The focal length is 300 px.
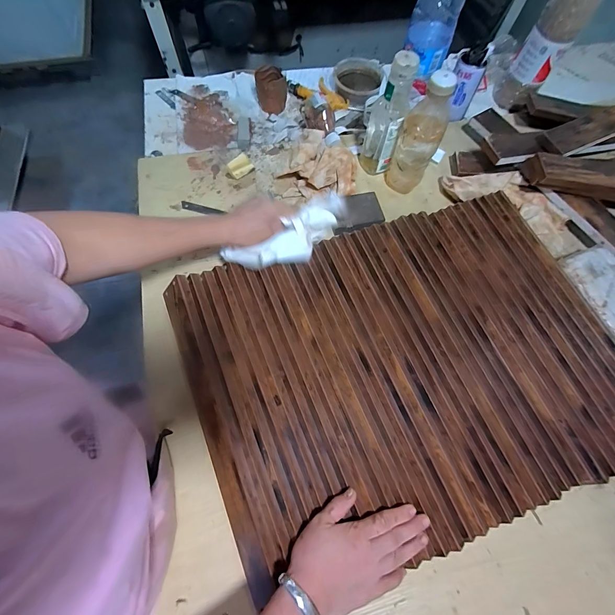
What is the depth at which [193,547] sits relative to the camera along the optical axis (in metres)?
0.401

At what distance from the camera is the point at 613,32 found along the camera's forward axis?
843 mm

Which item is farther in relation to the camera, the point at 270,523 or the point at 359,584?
the point at 270,523

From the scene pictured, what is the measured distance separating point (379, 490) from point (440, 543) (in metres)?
0.090

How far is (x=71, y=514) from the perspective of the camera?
199 mm

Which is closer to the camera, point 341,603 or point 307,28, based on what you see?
point 341,603

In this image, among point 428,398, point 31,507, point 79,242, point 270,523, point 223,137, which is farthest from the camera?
point 223,137

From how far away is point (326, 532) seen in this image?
1.113 ft

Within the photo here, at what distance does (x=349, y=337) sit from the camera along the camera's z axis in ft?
1.493

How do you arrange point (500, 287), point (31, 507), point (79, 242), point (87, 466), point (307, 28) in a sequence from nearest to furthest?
1. point (31, 507)
2. point (87, 466)
3. point (79, 242)
4. point (500, 287)
5. point (307, 28)

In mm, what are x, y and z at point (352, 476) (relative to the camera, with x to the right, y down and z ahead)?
(58, 221, 389)

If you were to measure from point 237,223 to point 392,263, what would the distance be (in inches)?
10.28

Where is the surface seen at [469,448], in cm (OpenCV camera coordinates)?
(22.3, 19.3, 40.9)

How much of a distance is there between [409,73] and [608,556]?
2.533ft

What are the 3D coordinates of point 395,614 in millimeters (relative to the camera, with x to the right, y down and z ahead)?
(115, 400, 388)

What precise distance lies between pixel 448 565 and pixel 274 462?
0.285 meters

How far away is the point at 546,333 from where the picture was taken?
18.65 inches

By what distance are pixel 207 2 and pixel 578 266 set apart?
121.6cm

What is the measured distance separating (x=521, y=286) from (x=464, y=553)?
41.1 cm

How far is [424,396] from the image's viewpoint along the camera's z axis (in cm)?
43.2

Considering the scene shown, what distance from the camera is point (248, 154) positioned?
2.113ft

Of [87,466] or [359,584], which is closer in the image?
[87,466]

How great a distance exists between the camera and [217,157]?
631 millimetres
